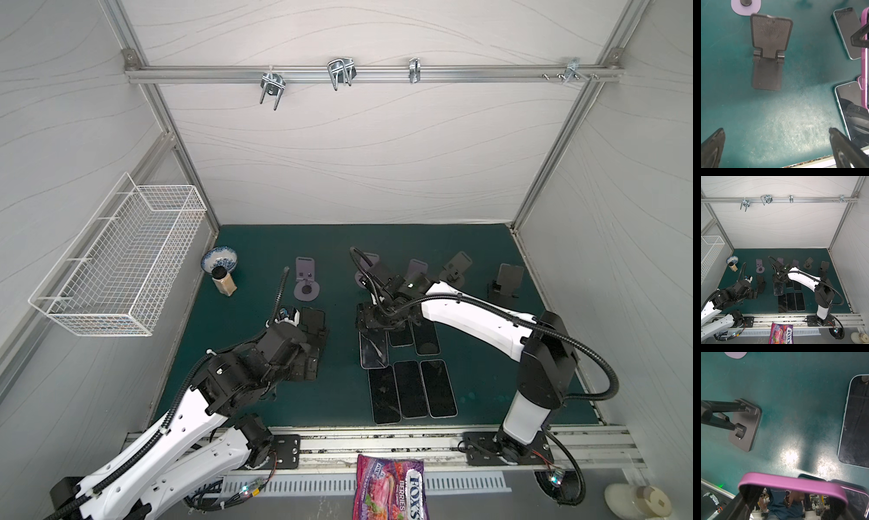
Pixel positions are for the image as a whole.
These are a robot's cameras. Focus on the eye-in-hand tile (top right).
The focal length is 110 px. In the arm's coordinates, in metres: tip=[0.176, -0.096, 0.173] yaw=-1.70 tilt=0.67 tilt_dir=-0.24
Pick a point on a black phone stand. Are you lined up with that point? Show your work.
Black phone stand: at (769, 48)
Going straight down, the gripper lands at: (769, 111)
Error right in the image ≈ -0.003 m
Error up in the image ≈ 0.122 m
Image right, in the arm's axes = (cos(yaw), sin(yaw)) = (cos(-1.70), sin(-1.70)) = (-0.129, -0.992)
Image up, in the arm's axes = (-sin(yaw), cos(yaw)) = (0.992, -0.129)
Move = error right × image right + error up × image up = -0.003 × (-0.129, -0.992) + 0.122 × (0.992, -0.129) = (0.121, -0.013) m
New position = tip + move = (0.176, -0.096) + (0.121, -0.013) = (0.297, -0.109) m
Distance to move = √(0.121² + (-0.013)²) = 0.122 m
Lined up (within 0.02 m)? 0.122 ≥ 0.02, so no
